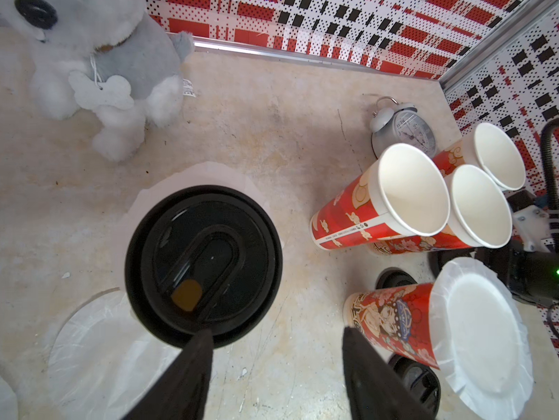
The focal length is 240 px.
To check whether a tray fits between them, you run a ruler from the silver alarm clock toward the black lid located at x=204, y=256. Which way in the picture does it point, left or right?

left

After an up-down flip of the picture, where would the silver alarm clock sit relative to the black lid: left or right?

right

